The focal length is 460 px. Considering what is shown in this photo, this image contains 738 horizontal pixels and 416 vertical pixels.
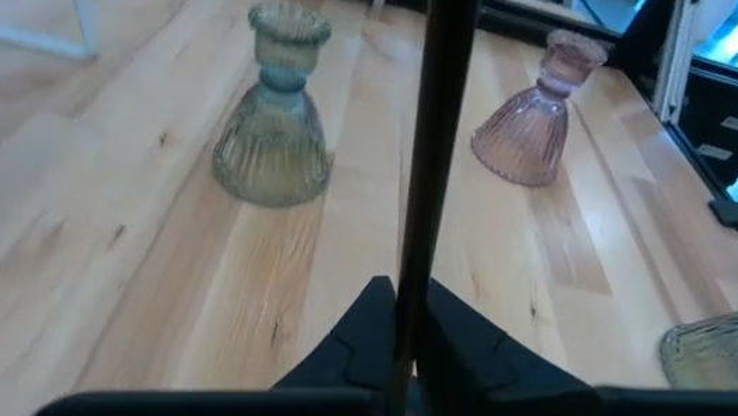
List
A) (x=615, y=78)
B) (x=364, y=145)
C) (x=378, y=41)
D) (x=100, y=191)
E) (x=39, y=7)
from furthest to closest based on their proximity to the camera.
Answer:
(x=615, y=78) → (x=378, y=41) → (x=39, y=7) → (x=364, y=145) → (x=100, y=191)

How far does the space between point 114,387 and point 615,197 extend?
13.87 inches

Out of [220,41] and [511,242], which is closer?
[511,242]

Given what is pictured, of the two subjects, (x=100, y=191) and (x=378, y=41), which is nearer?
(x=100, y=191)

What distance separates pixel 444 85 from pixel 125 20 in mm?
392

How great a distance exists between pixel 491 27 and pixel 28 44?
1.509ft

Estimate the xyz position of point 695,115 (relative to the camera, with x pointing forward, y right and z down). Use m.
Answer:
(0.592, 0.422, -0.119)

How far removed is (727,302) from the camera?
0.296 m

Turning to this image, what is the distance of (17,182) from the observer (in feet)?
0.748

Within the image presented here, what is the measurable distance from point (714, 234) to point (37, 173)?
46.0cm

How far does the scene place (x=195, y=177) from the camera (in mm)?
261

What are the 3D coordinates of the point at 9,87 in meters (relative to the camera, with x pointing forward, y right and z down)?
(0.277, -0.222, -0.074)

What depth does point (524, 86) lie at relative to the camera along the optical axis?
46.2 cm

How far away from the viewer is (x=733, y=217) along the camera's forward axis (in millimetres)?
364

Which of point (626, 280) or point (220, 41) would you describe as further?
point (220, 41)

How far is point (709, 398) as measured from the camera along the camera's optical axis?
0.115 feet

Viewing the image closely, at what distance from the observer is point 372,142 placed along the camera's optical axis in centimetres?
32.9

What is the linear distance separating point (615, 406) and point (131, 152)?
0.281 metres

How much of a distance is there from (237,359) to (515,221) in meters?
0.199

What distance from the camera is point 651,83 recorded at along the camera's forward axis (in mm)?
531

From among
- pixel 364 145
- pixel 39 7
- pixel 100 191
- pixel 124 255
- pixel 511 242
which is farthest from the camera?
pixel 39 7

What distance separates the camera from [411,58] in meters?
0.445

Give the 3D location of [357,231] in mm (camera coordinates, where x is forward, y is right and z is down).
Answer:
(262, -7, 13)
